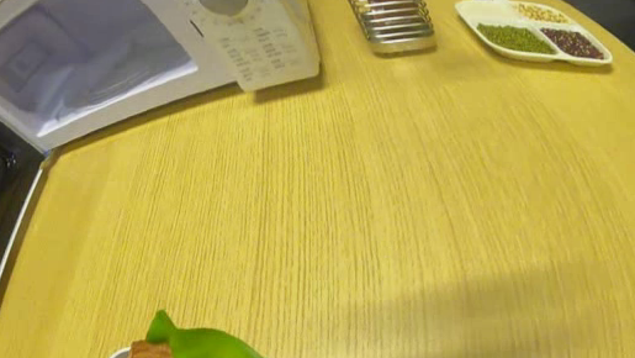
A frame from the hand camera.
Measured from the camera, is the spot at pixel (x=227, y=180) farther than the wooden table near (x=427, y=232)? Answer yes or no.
yes
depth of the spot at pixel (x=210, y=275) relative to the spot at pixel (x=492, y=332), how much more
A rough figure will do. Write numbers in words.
sixty-seven millimetres
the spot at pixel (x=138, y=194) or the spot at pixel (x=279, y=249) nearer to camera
the spot at pixel (x=279, y=249)
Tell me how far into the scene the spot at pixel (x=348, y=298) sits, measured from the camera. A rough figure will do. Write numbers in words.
two hundred twenty-nine millimetres
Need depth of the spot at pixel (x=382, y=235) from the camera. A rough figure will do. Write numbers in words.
two hundred fifty-six millimetres
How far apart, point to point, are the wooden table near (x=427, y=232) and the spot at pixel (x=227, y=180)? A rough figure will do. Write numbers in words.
one hundred sixty-nine millimetres
